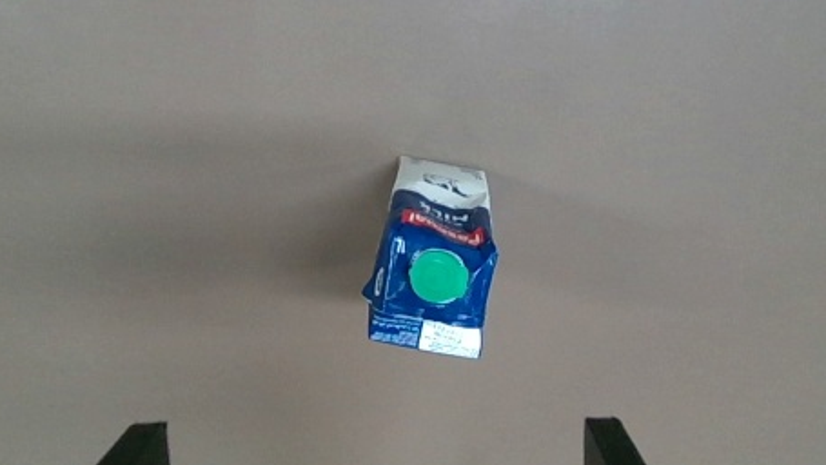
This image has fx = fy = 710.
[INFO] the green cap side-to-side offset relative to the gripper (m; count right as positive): +0.02
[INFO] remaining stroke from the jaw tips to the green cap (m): 0.25
